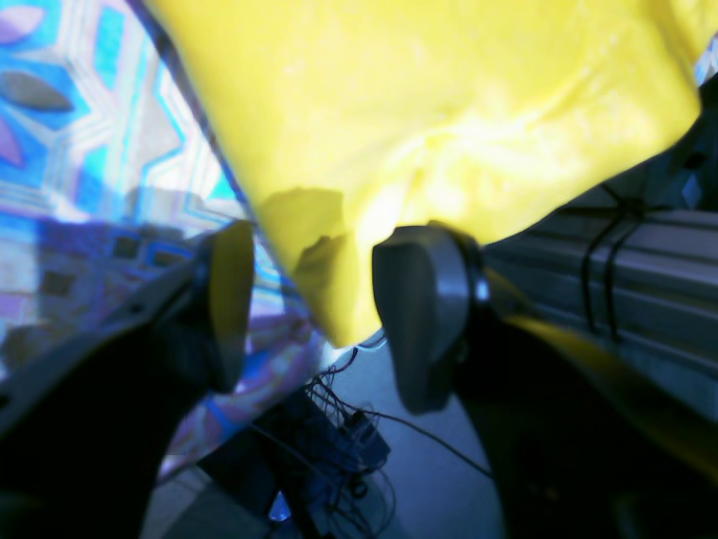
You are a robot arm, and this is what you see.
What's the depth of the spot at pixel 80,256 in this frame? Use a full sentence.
Relative to the camera, the spot at pixel 80,256 sits at a depth of 0.128 m.
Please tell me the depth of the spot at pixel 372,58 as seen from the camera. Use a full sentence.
The spot at pixel 372,58 lies at roughly 0.139 m from the camera.
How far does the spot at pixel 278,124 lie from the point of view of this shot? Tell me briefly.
The depth of the spot at pixel 278,124 is 0.131 m.
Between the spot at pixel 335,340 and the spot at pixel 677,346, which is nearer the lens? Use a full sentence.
Comparing the spot at pixel 677,346 and the spot at pixel 335,340, the smaller distance from the camera belongs to the spot at pixel 335,340.
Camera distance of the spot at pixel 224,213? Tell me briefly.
The spot at pixel 224,213 sits 0.148 m from the camera.
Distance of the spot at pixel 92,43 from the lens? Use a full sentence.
The spot at pixel 92,43 is at a depth of 0.118 m.
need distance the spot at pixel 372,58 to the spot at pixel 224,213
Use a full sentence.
The straight-line distance between the spot at pixel 372,58 and the spot at pixel 224,213 is 0.075 m.
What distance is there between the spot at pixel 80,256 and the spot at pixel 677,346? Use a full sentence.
The estimated distance from the spot at pixel 677,346 to the spot at pixel 80,256 is 0.270 m.
